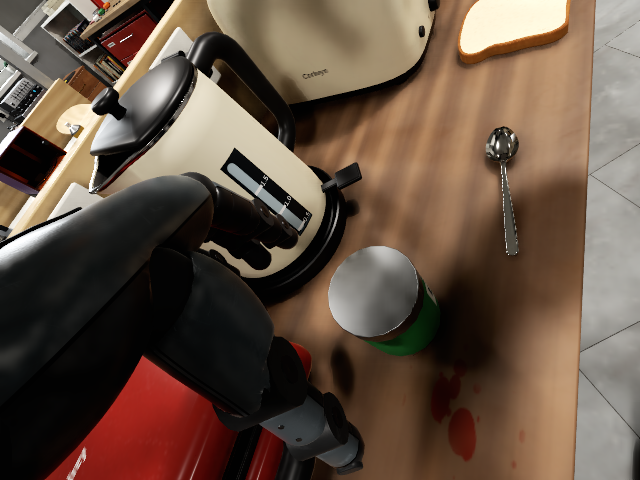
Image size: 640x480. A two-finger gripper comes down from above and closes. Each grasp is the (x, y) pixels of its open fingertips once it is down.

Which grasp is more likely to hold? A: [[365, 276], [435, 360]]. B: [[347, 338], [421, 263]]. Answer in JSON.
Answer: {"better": "B", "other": "finger_hits_object"}

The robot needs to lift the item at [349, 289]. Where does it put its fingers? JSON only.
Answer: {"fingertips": [[347, 341], [420, 260]]}

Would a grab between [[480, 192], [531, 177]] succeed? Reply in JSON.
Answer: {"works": true}

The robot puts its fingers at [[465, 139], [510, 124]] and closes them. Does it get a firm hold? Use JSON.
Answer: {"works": false, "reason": "slips"}

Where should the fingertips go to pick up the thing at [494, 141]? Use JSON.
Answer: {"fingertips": [[488, 182], [521, 173]]}

